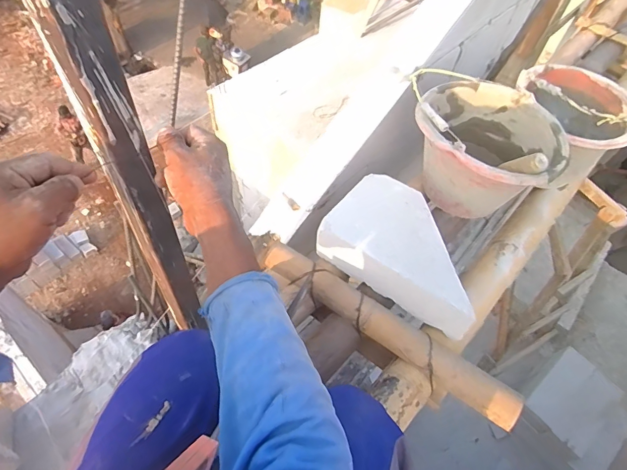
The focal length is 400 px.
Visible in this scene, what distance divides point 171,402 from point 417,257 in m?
0.45

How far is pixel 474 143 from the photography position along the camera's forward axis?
37.51 inches

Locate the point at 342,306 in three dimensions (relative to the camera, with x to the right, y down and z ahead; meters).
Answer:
(0.053, 0.131, 0.736)

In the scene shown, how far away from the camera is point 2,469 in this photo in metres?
0.57

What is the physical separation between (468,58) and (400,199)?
0.61 m

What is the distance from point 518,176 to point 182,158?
610mm

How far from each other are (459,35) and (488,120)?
0.25 metres

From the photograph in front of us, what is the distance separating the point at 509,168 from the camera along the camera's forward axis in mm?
754

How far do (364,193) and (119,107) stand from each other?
52.3 centimetres

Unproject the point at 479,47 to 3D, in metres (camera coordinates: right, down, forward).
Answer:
(0.481, -0.543, 1.159)

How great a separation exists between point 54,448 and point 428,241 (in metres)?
0.75

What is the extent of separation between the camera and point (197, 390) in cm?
51.9

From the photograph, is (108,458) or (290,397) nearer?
(290,397)

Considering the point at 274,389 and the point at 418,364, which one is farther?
the point at 418,364

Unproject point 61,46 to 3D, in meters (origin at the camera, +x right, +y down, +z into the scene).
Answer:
(-0.186, -0.139, 0.295)

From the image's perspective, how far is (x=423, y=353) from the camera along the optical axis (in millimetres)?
683

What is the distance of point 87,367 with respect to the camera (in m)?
0.74

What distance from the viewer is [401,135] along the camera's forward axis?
1049 millimetres

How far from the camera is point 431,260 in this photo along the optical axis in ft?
2.31

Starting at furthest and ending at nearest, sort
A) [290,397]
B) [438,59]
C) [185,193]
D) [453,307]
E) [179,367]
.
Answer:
[438,59], [453,307], [179,367], [185,193], [290,397]

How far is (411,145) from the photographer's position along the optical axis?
1136mm

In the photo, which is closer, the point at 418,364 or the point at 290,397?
the point at 290,397

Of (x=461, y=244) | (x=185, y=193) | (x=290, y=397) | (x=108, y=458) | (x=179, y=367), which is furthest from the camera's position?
(x=461, y=244)
